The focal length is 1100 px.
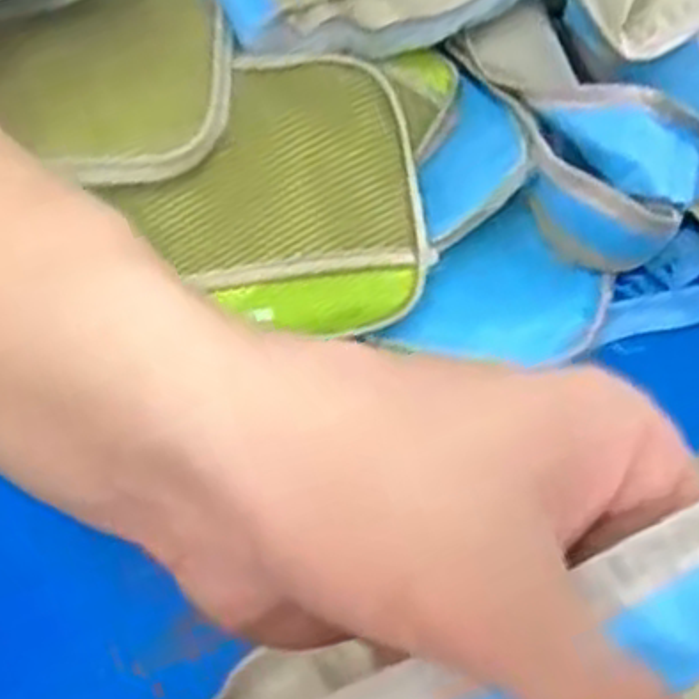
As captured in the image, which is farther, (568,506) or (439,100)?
(439,100)

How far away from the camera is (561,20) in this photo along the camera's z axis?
0.558m

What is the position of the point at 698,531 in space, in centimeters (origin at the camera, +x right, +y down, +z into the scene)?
(6.9, 3.7, 22.0)

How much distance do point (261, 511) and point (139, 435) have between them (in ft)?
0.088

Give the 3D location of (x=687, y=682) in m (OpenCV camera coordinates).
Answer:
(0.065, 0.064, 0.209)

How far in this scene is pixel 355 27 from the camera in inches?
21.59

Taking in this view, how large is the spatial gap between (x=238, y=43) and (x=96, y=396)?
364 mm

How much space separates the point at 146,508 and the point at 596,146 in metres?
0.387

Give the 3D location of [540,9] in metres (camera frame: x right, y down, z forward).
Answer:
(0.090, -0.159, 0.563)

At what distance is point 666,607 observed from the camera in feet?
0.693

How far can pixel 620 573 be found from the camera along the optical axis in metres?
0.214

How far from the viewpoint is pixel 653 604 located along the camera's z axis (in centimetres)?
21.1

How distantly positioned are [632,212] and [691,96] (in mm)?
74

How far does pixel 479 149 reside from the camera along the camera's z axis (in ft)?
1.829

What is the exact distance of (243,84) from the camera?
53.3 cm

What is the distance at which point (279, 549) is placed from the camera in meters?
0.198

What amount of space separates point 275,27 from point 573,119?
146 mm

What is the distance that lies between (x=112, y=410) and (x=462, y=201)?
0.364 meters

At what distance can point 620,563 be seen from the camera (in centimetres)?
21.5

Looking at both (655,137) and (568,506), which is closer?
(568,506)
